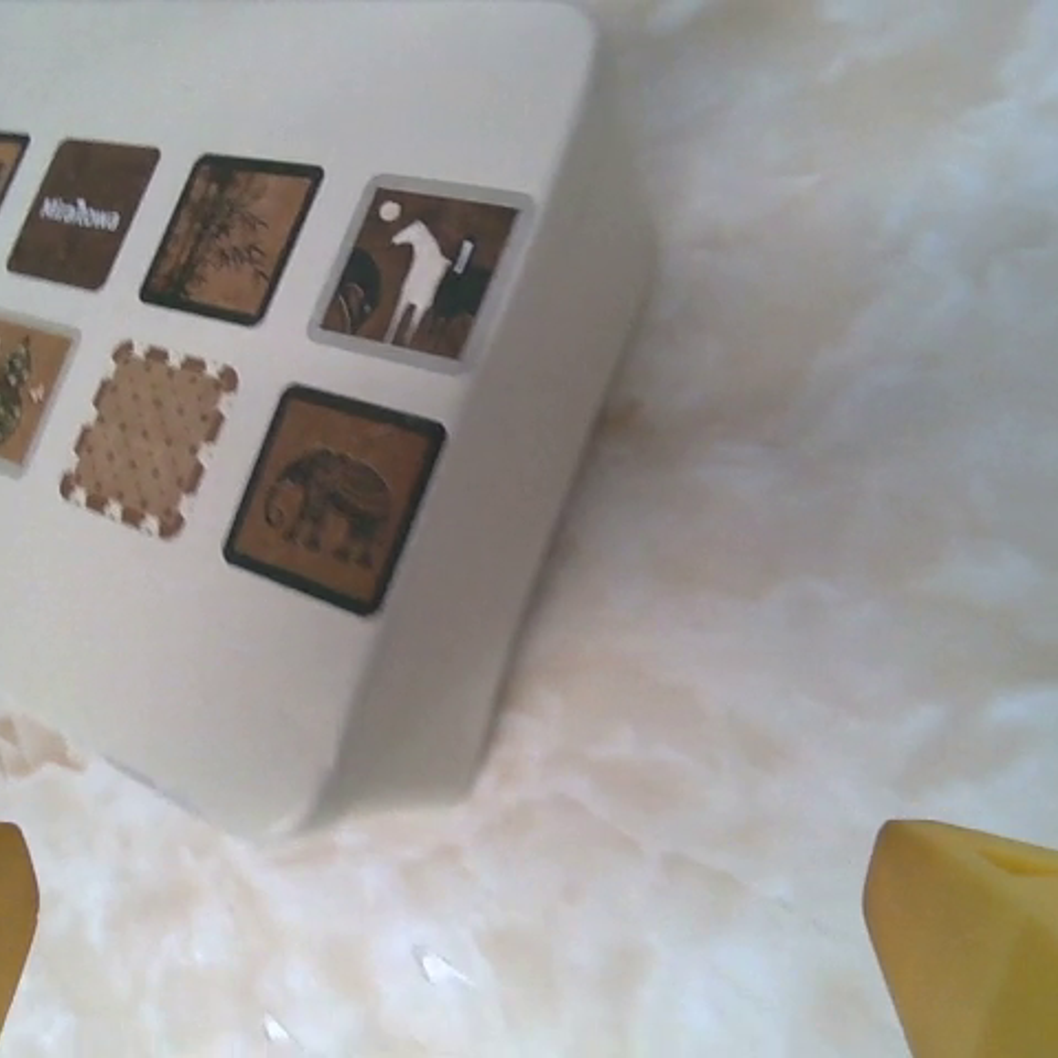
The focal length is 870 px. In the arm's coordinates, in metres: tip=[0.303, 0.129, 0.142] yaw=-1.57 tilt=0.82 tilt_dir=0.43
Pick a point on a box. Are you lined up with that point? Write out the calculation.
Box: at (468, 89)
Going straight down, the gripper lands at: (668, 820)
Offset right in the picture ~ -0.015 m
Offset up in the picture ~ 0.146 m
Picture right, in the arm's axes = (cos(yaw), sin(yaw)) = (cos(-1.57), sin(-1.57)) = (0.001, -1.000)
Picture up, in the arm's axes = (-sin(yaw), cos(yaw)) = (1.000, 0.001)
Move = offset right * picture right + offset up * picture up = -0.015 * (0.001, -1.000) + 0.146 * (1.000, 0.001) = (0.146, 0.015) m
Goal = tip + move = (0.303, 0.129) + (0.146, 0.015) = (0.449, 0.144) m
Distance to move = sqrt(0.146**2 + 0.015**2) = 0.147 m
Lined up (within 0.02 m)? 0.147 >= 0.02, so no
